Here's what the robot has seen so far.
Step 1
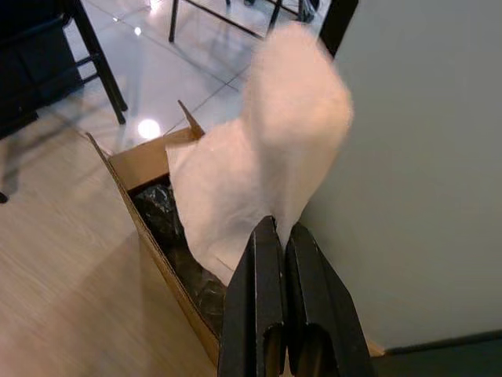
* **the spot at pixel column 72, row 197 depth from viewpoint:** 0.85 m
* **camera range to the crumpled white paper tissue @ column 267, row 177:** 0.11 m
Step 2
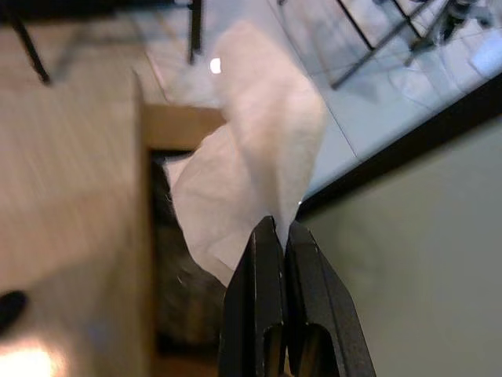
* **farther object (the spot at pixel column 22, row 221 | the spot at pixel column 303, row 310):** the spot at pixel column 22, row 221
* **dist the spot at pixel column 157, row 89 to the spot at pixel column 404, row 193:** 0.76 m
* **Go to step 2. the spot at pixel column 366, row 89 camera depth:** 0.99 m
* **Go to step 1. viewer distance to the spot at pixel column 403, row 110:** 0.31 m
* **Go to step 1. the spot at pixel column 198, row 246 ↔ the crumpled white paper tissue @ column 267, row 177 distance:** 0.06 m
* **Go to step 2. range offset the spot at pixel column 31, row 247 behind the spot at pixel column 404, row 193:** 0.43 m
